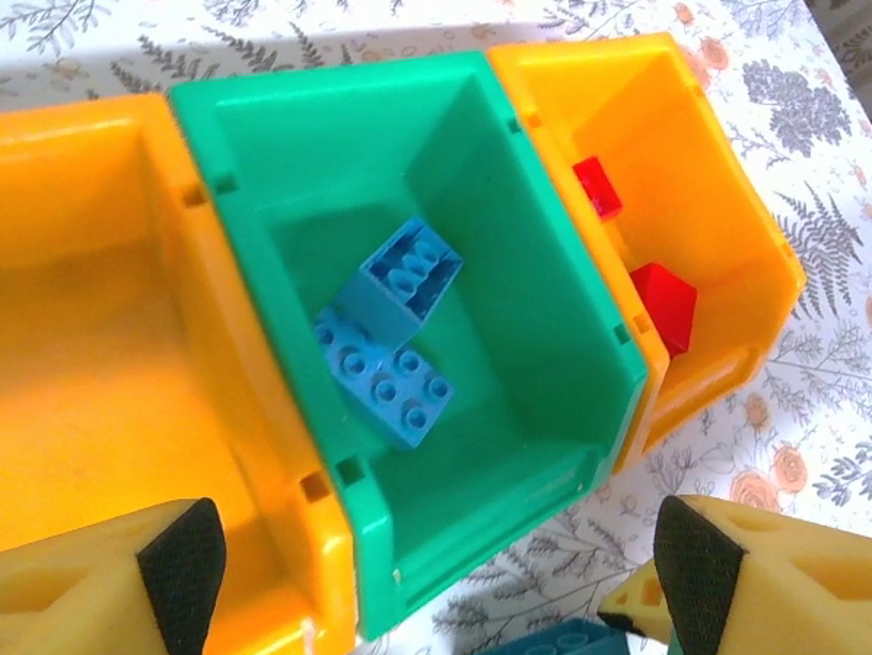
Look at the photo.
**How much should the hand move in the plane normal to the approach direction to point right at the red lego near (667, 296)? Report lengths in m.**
It's 0.118 meters right and 0.044 meters down in the gripper's frame.

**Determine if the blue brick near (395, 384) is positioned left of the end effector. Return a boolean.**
true

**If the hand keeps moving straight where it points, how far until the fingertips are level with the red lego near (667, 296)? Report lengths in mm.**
It's 193 millimeters.

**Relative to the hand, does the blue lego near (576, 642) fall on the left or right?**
Right, as far as I can tell.

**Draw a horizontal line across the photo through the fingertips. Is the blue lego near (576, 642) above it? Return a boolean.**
False.

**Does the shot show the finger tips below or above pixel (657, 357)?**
In the shot, the finger tips are below pixel (657, 357).

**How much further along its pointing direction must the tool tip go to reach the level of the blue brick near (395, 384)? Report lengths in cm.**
About 12.3 centimeters, forward only.

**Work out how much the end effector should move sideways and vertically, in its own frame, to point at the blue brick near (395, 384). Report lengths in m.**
Shift 0.015 meters left and 0.052 meters down.

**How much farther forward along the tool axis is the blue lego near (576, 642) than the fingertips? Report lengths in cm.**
7.4 centimeters in the pointing direction.

